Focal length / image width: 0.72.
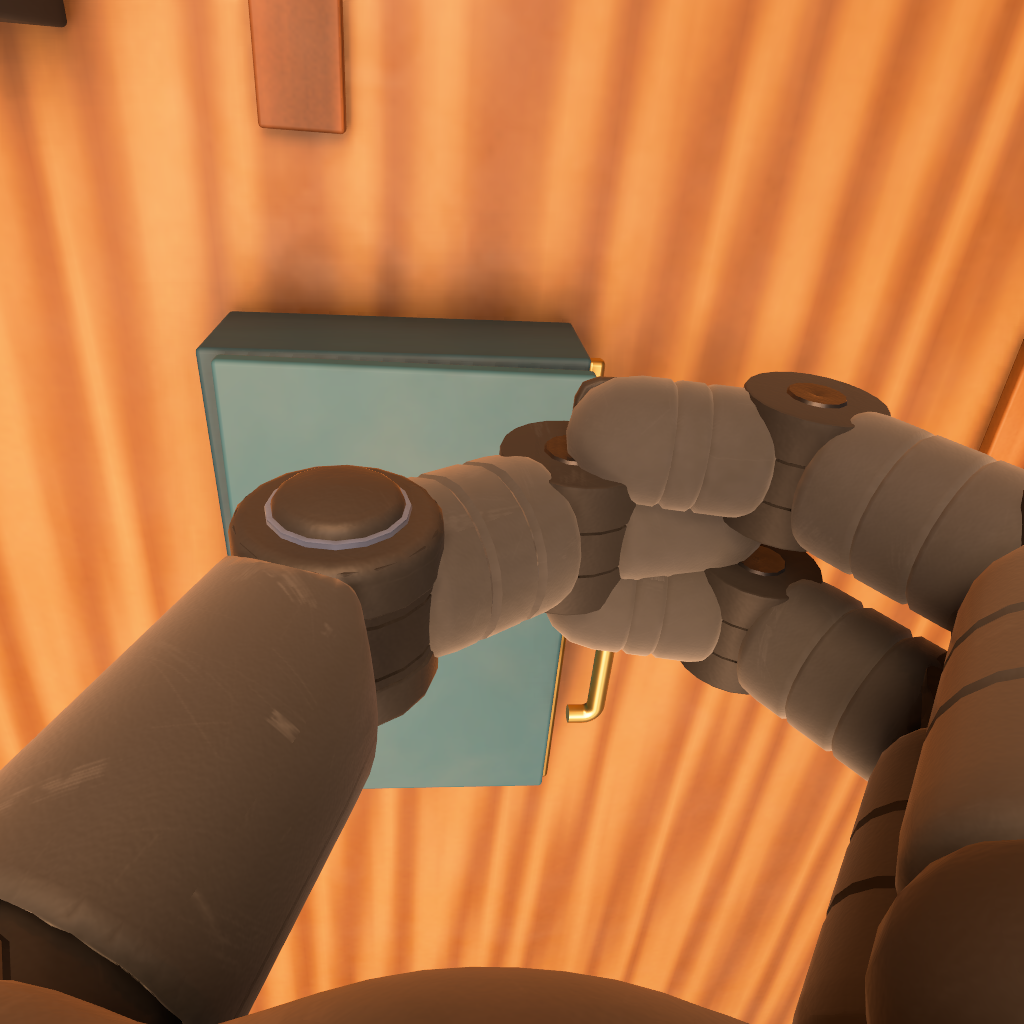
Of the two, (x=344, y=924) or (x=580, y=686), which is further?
(x=344, y=924)

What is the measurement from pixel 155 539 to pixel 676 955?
48.7 cm

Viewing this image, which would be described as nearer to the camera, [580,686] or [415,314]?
[415,314]

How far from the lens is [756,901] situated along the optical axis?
1.766ft

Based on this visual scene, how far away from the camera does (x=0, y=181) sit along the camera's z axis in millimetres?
269

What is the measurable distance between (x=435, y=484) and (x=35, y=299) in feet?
0.88

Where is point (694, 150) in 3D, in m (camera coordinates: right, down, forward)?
(0.070, -0.138, 0.284)

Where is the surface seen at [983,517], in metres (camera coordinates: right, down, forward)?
(0.057, 0.001, 0.090)

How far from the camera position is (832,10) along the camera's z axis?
0.870 feet

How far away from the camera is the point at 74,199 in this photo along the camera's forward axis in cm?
27.4

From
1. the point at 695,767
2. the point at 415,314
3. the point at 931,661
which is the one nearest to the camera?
the point at 931,661

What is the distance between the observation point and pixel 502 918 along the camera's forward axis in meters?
0.52

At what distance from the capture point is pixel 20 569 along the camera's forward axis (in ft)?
1.15

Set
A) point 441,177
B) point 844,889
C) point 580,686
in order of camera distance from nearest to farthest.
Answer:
point 844,889
point 441,177
point 580,686

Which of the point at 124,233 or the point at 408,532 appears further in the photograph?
the point at 124,233

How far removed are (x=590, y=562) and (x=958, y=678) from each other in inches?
2.20

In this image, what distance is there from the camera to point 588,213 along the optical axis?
11.51 inches

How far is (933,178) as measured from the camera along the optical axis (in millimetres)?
297

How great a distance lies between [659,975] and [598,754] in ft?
0.85

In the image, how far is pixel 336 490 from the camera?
0.09 meters

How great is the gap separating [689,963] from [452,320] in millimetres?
528

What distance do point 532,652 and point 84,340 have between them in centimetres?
22.5

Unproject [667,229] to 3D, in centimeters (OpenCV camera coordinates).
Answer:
(6.2, -11.3, 29.8)
